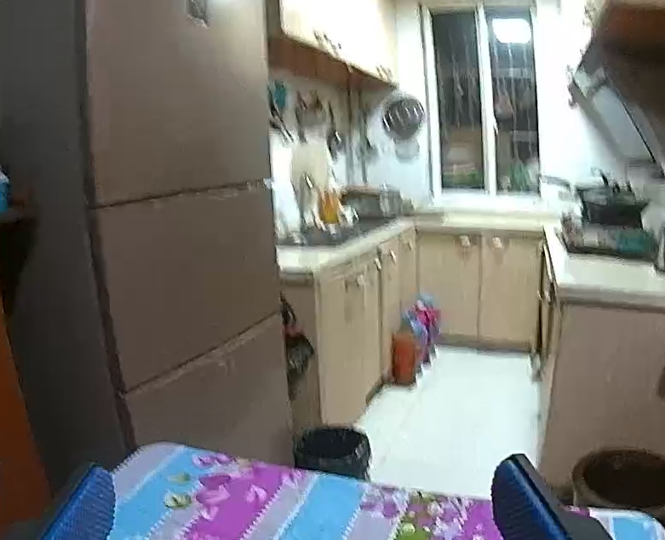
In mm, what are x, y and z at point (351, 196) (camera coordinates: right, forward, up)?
(110, 3032, 430)

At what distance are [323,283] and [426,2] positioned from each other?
2418 millimetres

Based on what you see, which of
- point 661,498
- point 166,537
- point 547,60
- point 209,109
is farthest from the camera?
point 547,60

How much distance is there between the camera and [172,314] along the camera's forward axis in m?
1.01

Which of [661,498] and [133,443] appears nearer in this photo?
[133,443]

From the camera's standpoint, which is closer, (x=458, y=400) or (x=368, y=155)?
(x=458, y=400)

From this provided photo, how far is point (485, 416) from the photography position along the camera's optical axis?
2.32 metres

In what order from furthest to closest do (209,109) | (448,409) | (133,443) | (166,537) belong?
(448,409)
(209,109)
(133,443)
(166,537)

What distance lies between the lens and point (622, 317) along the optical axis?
4.568ft

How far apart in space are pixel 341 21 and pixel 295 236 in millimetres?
1095

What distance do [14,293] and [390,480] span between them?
146.4 cm

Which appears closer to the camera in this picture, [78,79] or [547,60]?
[78,79]

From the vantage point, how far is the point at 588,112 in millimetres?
2882

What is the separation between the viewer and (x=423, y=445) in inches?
82.14

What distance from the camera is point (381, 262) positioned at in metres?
2.45

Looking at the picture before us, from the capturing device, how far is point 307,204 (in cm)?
289.8

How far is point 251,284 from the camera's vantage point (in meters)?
1.24

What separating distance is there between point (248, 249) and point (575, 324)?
3.213ft

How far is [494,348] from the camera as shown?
3089 mm

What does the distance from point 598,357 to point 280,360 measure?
964 millimetres

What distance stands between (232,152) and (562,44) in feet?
9.05

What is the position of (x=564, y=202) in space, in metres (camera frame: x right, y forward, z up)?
(1.502, 3.139, 0.467)

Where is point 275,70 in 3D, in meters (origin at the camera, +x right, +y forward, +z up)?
(-0.281, 2.554, 1.037)
